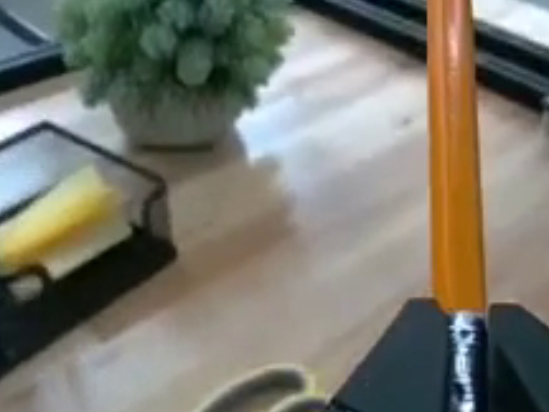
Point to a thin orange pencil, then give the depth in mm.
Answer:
(448, 41), 125 mm

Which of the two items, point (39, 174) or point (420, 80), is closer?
point (39, 174)

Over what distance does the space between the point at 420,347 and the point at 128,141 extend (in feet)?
1.76

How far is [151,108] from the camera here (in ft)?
1.77

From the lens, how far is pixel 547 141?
0.61 metres

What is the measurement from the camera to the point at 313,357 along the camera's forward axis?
43.1cm

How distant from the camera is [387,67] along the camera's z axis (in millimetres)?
706

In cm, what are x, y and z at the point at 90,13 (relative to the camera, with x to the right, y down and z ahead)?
(-11.0, -11.7, 52.7)

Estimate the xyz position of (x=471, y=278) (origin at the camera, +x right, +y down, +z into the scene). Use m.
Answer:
(0.026, 0.010, 0.107)

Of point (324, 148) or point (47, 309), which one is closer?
point (47, 309)

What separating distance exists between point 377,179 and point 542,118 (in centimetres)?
16.6

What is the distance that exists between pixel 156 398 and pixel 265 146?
0.24 meters

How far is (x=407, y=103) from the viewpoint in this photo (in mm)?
655

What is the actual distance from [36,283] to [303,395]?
14.9 centimetres

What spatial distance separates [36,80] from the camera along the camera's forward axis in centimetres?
67.5

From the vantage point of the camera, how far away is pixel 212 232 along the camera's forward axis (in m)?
0.52

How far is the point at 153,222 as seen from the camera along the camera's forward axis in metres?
0.48

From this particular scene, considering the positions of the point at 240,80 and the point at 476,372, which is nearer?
the point at 476,372
